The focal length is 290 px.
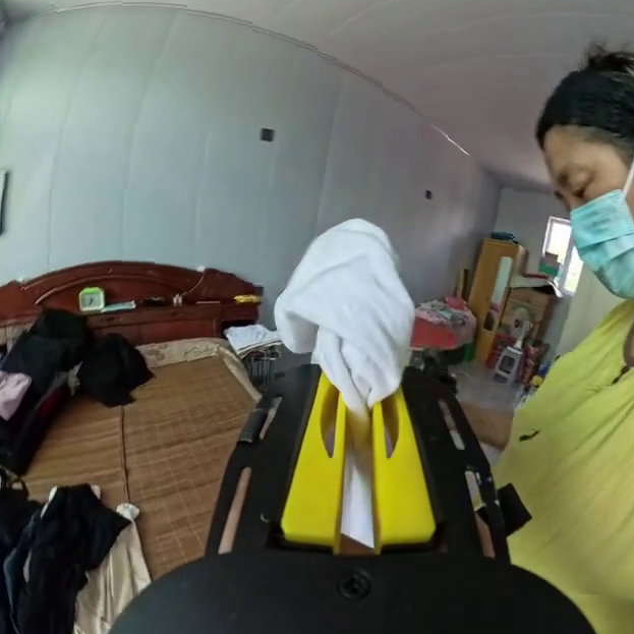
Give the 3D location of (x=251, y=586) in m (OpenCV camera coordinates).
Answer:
(-0.015, 0.051, 0.039)

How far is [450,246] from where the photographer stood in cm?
415.9

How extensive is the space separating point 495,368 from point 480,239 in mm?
2303

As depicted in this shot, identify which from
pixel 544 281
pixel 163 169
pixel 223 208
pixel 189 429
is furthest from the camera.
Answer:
pixel 544 281

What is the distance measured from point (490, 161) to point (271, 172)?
11.355 feet

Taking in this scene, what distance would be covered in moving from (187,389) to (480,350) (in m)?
4.51

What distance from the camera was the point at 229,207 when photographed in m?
2.42

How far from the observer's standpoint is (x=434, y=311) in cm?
356.8

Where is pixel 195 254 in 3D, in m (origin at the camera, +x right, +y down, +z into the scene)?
(-1.054, -0.556, 2.394)

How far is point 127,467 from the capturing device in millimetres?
1034

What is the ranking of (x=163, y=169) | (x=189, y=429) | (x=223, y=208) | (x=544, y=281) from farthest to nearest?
(x=544, y=281)
(x=223, y=208)
(x=163, y=169)
(x=189, y=429)

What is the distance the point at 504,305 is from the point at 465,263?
39.18 inches

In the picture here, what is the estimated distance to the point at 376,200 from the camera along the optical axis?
3.22m

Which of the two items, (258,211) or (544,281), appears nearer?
(258,211)

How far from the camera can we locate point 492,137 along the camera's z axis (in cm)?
294.1

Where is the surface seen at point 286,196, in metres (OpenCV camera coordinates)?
(-0.310, -1.155, 2.670)

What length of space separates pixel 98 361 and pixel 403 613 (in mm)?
2071

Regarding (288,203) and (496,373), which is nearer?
(288,203)

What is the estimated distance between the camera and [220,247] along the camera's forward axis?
248.9 cm

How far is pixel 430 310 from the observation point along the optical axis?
3.60m

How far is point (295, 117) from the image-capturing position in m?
2.43

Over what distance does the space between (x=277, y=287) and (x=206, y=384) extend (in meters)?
1.33

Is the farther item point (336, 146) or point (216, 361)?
point (336, 146)
